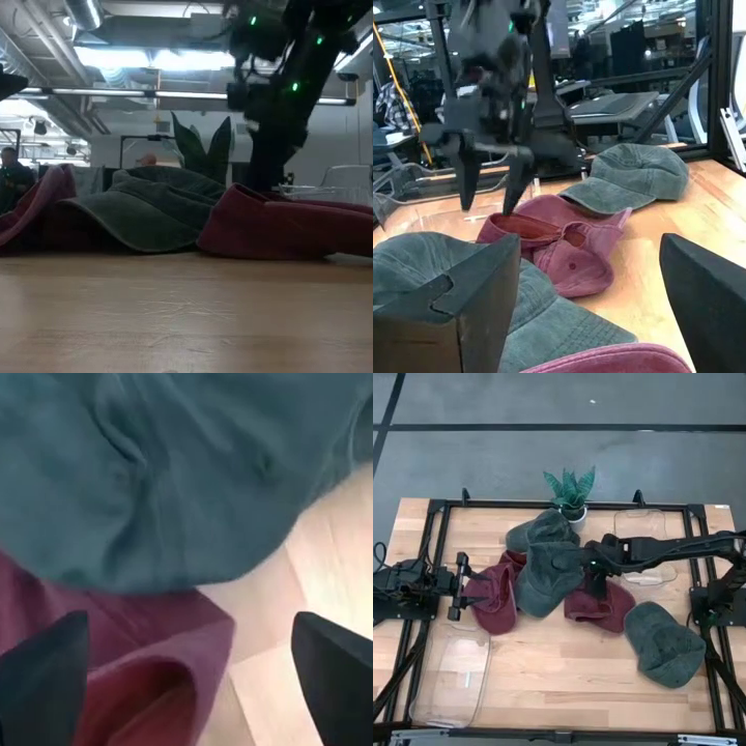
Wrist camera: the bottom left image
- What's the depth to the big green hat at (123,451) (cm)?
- 15.5 cm.
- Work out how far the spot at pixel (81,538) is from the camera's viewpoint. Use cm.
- 15.5 cm.
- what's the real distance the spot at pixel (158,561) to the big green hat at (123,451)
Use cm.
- 4.2 cm.
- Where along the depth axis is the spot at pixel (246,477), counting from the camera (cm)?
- 14.1 cm.
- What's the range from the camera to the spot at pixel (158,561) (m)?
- 0.154 m.
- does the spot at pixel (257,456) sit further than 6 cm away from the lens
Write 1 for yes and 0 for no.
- 1
